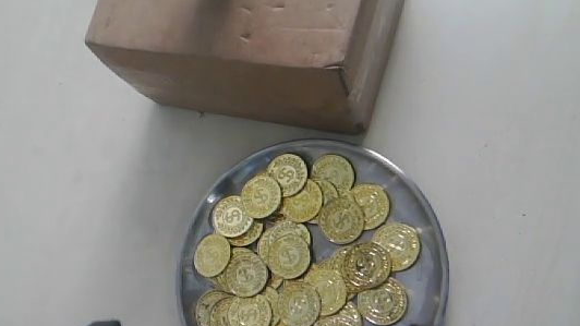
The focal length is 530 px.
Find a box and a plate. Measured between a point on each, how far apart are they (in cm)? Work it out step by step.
Box: pixel (291, 52), depth ≈ 32.3 cm
Plate: pixel (424, 281), depth ≈ 36.8 cm
Offset across the image ≈ 17.1 cm
Depth offset = 36.8 - 32.3 = 4.5 cm
Total distance = √(offset across the image² + depth offset²) = √(17.1² + 4.5²) = 17.7 cm
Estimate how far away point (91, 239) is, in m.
0.47
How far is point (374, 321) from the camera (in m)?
0.37
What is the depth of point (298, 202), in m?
0.41
